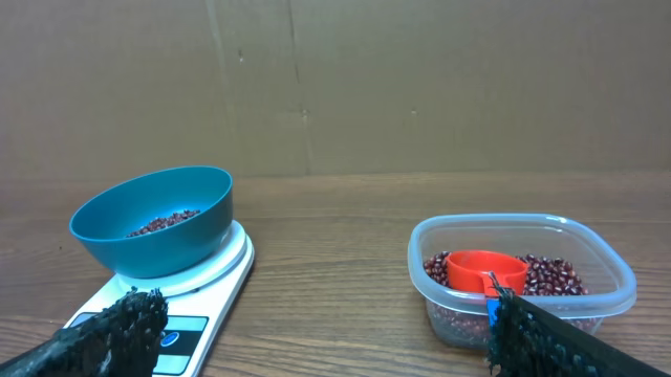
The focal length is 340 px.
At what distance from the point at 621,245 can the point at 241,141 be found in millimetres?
585

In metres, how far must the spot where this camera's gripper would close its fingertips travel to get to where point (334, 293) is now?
0.275

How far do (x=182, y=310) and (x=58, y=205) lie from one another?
1.648ft

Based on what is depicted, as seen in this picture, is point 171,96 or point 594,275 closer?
point 594,275

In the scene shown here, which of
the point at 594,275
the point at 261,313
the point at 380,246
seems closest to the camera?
the point at 594,275

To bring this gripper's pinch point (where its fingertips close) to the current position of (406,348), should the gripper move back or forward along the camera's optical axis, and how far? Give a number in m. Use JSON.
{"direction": "forward", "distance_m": 0.195}

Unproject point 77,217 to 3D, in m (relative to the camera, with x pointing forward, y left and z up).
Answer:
(0.354, 0.268, -0.032)

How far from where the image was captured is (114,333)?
0.236ft

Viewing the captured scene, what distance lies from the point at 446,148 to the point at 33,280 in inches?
24.77

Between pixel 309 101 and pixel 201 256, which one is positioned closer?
pixel 201 256

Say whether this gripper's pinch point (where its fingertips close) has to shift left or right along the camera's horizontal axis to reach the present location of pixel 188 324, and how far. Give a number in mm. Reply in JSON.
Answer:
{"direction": "left", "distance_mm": 133}

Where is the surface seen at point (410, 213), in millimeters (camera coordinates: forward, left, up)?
(490, -112, -38)

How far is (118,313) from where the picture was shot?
0.075m

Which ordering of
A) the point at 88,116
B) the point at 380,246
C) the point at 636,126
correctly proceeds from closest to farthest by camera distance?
the point at 380,246 < the point at 636,126 < the point at 88,116

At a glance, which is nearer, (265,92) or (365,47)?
(365,47)

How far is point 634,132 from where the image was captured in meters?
0.523

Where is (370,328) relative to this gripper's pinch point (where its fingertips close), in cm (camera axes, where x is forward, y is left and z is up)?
(21.9, -3.5, -9.6)

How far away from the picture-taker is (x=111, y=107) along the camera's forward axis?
66.2 cm

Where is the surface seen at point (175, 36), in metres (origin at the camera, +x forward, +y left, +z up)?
(0.582, 0.270, 0.260)

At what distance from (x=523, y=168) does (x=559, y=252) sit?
301 millimetres

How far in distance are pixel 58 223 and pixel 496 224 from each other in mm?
673

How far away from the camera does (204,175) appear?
0.444 metres

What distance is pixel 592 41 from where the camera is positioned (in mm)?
484

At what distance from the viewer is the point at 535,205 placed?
474 mm

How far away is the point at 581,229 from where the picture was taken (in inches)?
11.60

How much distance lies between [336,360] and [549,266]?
0.211 metres

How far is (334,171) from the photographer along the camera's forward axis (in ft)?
2.101
